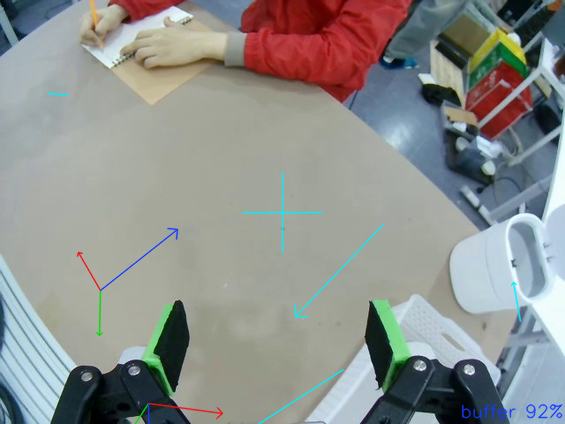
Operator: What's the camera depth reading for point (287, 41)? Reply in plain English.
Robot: Approximately 49 cm.
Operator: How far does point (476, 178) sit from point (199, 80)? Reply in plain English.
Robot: Straight line: 180 cm.
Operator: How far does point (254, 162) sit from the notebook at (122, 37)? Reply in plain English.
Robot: Close to 40 cm.
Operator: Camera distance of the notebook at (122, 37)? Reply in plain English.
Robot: The depth is 52 cm.
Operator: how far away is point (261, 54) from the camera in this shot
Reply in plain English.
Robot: Estimated at 48 cm.
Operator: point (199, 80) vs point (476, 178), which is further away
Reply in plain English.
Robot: Point (476, 178), it's more distant.
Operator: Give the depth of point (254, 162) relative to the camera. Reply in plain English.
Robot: Around 48 cm.
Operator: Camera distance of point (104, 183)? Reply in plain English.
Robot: The camera is 43 cm from point (104, 183).
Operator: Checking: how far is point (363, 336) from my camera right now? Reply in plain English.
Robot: Somewhere near 42 cm.
